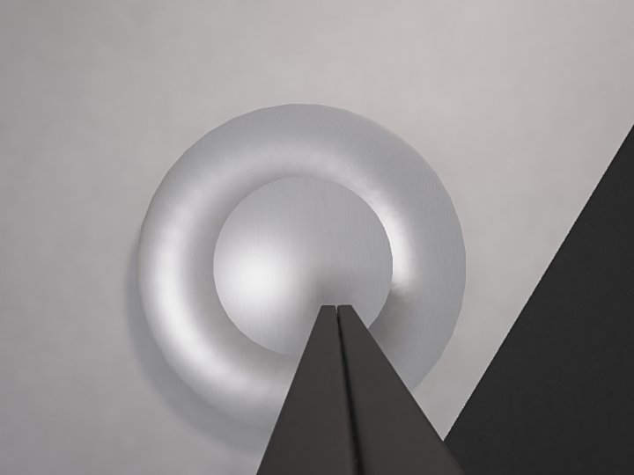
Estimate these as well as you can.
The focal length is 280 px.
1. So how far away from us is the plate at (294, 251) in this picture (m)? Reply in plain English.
Looks like 0.203 metres.
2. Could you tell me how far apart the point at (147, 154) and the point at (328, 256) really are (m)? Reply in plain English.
0.151 metres
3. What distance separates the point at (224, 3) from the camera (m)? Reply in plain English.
About 0.209 metres.
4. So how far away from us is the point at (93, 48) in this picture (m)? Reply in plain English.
It's 0.206 metres away.
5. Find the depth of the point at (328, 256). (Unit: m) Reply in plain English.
0.204 metres, roughly.
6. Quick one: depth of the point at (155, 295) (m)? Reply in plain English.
Approximately 0.191 metres.
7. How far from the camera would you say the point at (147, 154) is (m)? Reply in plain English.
Depth: 0.206 metres.
